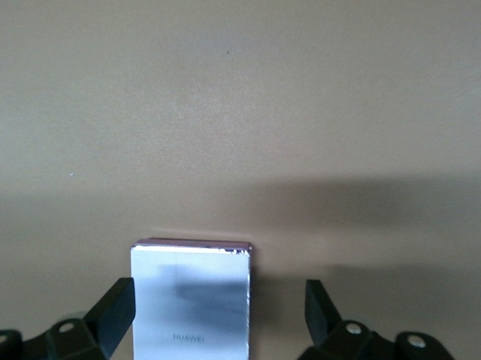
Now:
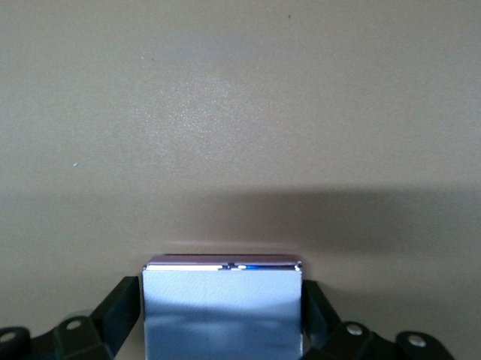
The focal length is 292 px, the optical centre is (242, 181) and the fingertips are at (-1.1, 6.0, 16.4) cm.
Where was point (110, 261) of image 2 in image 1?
[103, 248]
